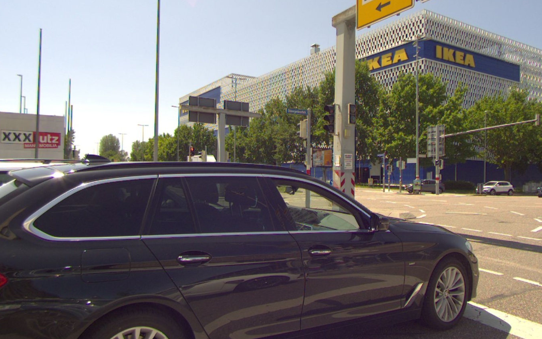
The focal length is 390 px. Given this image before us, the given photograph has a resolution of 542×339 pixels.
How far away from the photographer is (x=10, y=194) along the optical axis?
7.02 ft

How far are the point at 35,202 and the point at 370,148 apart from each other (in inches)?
2198

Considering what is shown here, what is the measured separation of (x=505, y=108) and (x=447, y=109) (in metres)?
7.42

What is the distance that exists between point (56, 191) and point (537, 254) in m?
7.75

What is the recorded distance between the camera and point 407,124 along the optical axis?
51904 mm

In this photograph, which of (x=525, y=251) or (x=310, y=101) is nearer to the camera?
(x=525, y=251)

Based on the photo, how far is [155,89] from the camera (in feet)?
74.9

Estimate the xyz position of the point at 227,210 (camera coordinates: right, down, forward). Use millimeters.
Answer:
(-432, 385, 3860)

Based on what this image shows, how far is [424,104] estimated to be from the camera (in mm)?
53702

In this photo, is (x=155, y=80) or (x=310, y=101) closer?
(x=155, y=80)

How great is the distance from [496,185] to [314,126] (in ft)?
101

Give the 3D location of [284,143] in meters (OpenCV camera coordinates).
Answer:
(2.37, -4.63, 71.81)

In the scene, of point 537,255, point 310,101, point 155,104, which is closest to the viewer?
point 537,255

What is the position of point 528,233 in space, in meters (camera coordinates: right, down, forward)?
(5.99, 1.44, 9.60)

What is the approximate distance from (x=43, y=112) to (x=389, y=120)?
42.2m

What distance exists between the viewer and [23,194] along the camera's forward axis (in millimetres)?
1977

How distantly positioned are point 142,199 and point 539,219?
13.5 meters

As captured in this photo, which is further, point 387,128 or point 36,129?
point 387,128

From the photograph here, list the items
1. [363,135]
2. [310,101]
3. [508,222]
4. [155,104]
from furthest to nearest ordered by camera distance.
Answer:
[310,101] > [363,135] > [155,104] > [508,222]

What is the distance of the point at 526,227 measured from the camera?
1065 cm

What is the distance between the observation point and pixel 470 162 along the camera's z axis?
76795mm

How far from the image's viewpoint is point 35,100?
27287 millimetres

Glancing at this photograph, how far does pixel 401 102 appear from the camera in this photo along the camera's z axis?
52.6m
